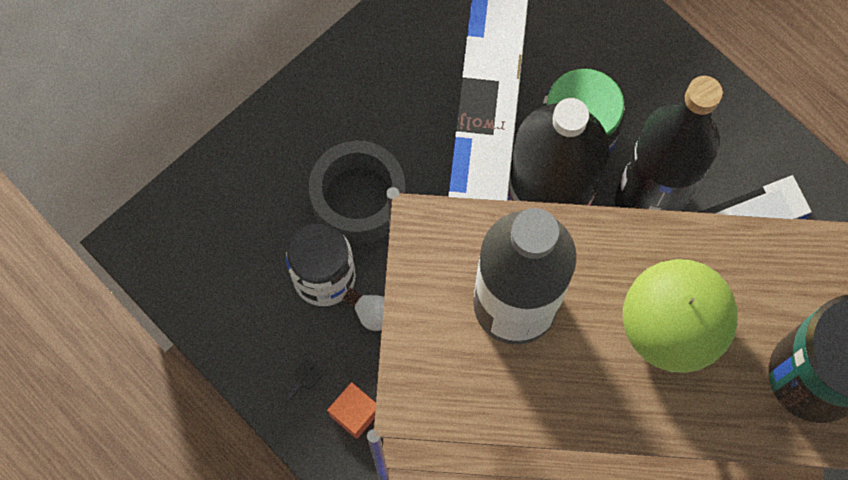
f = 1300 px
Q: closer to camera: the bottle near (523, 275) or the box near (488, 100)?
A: the bottle
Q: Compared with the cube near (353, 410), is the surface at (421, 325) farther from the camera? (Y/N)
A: N
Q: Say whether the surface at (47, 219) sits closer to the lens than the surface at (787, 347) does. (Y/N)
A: N
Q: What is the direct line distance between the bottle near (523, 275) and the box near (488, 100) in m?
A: 0.44 m
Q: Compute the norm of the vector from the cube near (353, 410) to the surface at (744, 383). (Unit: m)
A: 0.47 m
